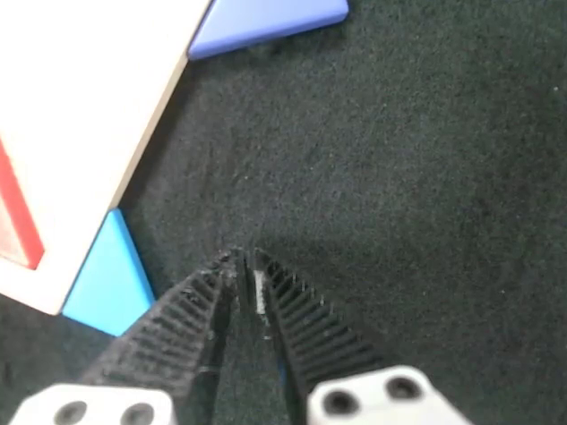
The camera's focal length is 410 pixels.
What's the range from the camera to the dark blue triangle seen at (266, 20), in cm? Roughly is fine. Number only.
12
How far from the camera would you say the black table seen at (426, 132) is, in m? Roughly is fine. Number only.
0.13
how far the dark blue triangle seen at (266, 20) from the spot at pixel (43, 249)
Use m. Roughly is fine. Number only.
0.09
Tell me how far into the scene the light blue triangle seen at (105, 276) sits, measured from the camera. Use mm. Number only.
122
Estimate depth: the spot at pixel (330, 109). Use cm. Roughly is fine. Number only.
13
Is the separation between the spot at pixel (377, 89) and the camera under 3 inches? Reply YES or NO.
NO.
